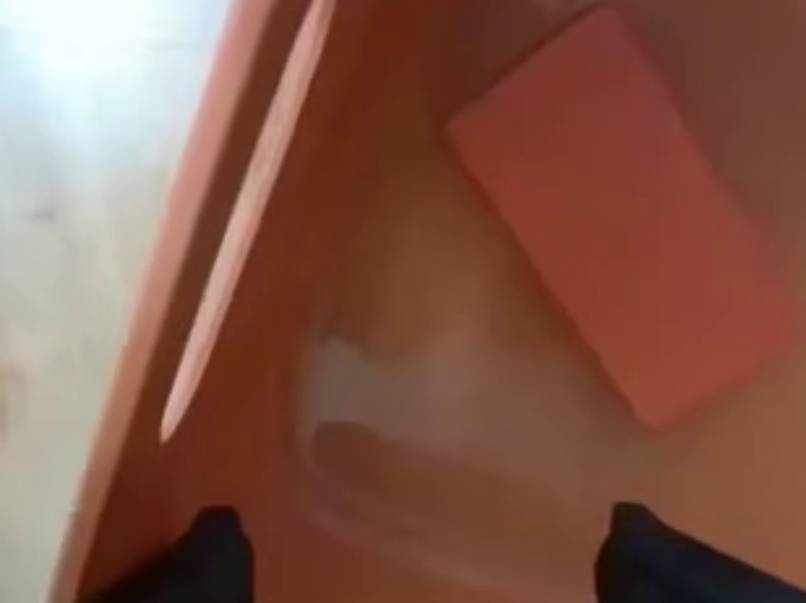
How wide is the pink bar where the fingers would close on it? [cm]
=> 3.3cm
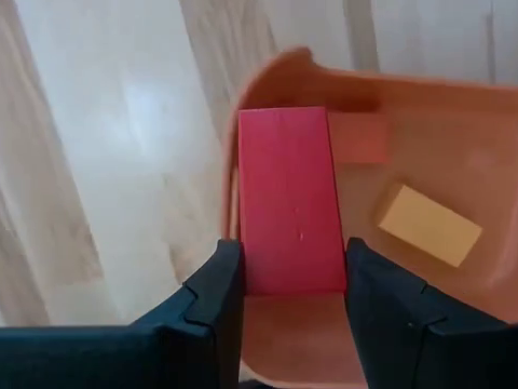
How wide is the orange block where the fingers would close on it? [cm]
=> 2.9cm
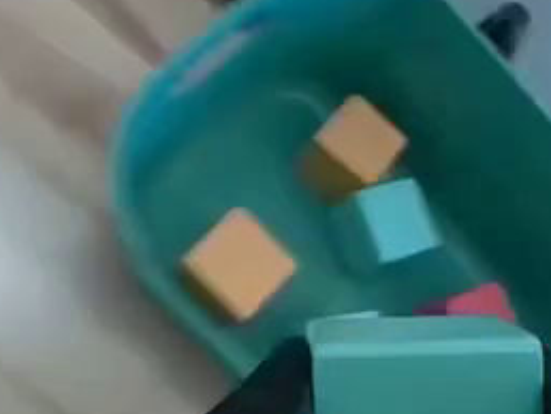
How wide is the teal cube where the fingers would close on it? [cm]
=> 4.0cm
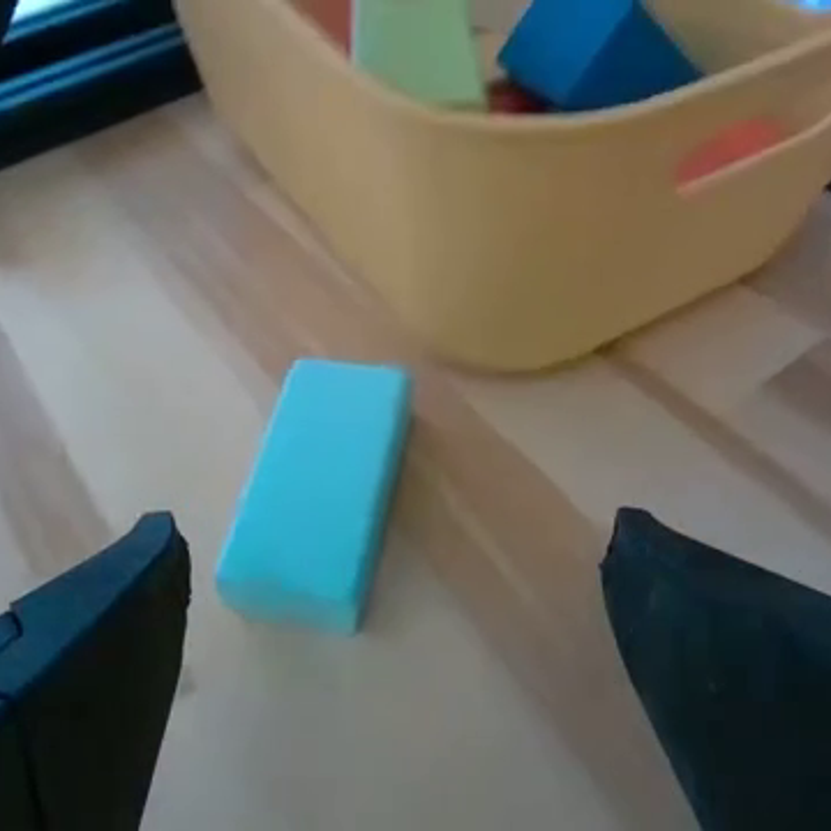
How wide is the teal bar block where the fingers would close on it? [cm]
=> 3.0cm
